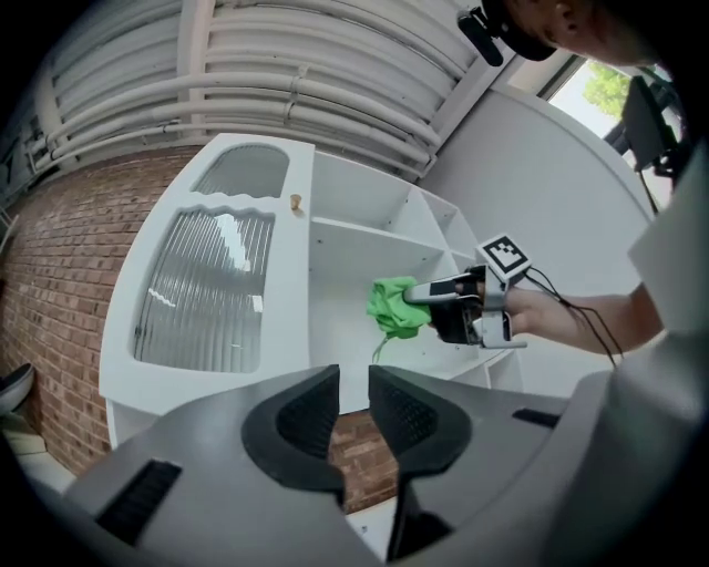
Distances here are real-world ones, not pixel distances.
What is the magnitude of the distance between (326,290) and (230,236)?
1.093 feet

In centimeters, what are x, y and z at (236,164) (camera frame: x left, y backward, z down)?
(27.1, -29.0, -27.5)

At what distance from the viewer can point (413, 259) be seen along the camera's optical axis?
1.616 ft

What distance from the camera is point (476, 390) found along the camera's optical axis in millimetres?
60

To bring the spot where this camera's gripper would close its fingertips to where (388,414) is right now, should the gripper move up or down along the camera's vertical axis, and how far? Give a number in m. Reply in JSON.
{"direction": "down", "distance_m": 0.028}

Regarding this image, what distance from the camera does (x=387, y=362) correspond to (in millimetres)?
496

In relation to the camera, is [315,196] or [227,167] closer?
[227,167]

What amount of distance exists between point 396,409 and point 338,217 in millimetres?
697

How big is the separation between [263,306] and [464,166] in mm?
1518

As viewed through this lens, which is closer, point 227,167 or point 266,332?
point 266,332

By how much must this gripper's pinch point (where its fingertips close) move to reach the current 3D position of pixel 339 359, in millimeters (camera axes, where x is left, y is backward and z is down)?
(50, -340, 163)

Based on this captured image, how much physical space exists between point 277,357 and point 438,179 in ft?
5.272

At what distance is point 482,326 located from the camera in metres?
0.184

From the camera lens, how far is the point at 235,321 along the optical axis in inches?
7.10

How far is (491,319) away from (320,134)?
130.0 cm

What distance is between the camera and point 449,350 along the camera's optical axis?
1.381 feet

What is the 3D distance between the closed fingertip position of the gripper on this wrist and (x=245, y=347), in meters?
0.152

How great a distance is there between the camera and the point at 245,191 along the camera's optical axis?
0.267m

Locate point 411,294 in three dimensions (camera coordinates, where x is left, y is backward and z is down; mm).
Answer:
(-85, -241, 16)

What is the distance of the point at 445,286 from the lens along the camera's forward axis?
0.716ft

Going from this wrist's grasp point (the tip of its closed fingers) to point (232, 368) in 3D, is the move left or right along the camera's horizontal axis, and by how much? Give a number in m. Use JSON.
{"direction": "left", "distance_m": 0.148}

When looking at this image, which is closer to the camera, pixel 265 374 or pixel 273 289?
pixel 265 374

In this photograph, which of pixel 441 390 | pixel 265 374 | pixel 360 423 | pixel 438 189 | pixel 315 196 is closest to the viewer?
pixel 441 390

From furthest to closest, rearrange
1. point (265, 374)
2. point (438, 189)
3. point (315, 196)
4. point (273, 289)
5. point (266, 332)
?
point (438, 189), point (315, 196), point (273, 289), point (266, 332), point (265, 374)

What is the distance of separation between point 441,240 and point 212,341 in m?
0.588

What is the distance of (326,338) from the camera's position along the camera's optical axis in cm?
46.3

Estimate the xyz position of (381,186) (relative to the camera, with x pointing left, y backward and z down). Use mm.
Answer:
(-105, -587, -373)
